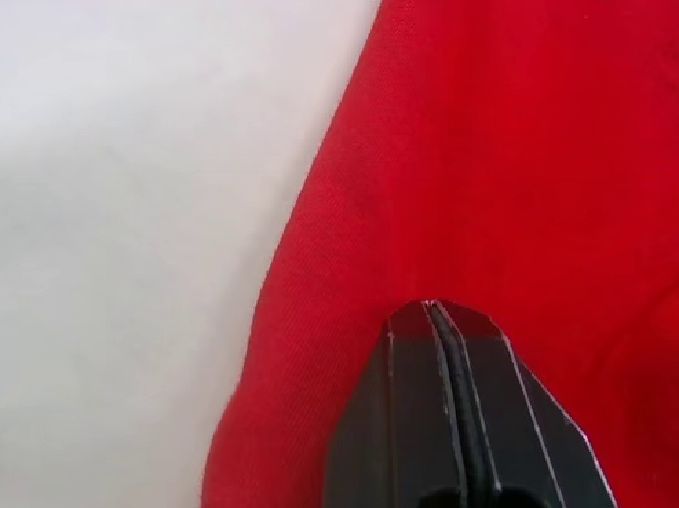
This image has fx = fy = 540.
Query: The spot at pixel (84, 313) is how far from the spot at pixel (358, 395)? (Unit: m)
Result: About 0.056m.
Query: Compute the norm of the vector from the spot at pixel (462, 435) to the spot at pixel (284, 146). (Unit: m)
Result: About 0.071m.
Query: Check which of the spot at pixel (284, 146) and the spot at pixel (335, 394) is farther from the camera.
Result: The spot at pixel (284, 146).
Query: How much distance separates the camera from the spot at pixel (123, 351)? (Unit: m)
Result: About 0.095m.
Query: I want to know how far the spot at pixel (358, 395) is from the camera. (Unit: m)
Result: About 0.068m.
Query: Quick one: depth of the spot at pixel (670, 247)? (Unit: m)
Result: About 0.098m.
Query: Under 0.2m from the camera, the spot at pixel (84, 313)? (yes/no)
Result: Yes.
